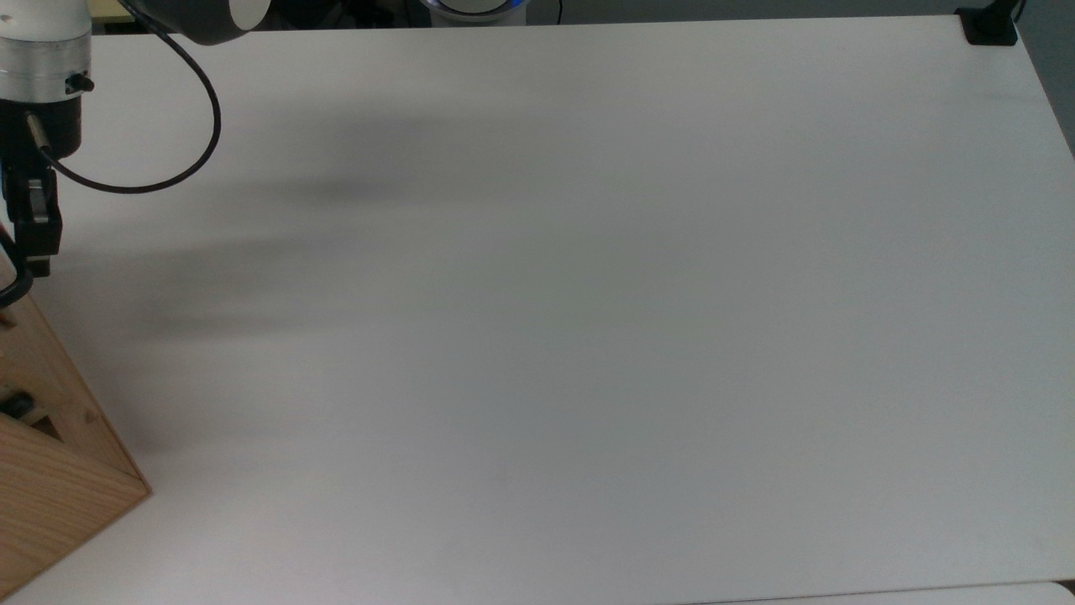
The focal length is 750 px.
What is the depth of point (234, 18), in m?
0.56
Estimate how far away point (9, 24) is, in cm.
49.4
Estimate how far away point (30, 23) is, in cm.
49.9
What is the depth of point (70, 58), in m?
0.53
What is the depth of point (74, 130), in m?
0.58
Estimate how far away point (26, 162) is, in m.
0.56
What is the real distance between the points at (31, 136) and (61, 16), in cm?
9.6
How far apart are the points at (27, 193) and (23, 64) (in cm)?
11.1
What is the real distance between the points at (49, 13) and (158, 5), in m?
0.07
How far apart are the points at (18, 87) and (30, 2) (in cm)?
6.1
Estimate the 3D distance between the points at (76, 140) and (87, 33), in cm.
9.0
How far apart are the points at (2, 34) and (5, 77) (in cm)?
3.1
